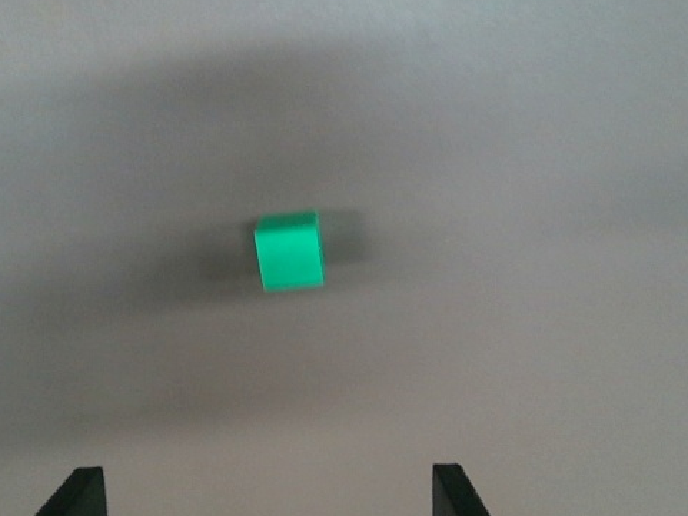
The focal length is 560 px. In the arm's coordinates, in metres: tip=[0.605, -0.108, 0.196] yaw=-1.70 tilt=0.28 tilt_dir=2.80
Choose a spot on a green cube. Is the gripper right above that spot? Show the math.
Green cube: at (289, 242)
Where the gripper would land: (302, 262)
Error right in the picture ≈ -0.008 m
Error up in the picture ≈ 0.012 m
Picture right, in the arm's axes = (cos(yaw), sin(yaw)) = (cos(-1.70), sin(-1.70)) = (-0.129, -0.992)
Picture up, in the arm's axes = (-sin(yaw), cos(yaw)) = (0.992, -0.129)
Move = error right × picture right + error up × picture up = -0.008 × (-0.129, -0.992) + 0.012 × (0.992, -0.129) = (0.013, 0.006) m
New position = tip + move = (0.605, -0.108) + (0.013, 0.006) = (0.618, -0.102) m
Length of the move = √(0.013² + 0.006²) = 0.014 m
Lined up (within 0.02 m)? 0.014 < 0.02, so yes
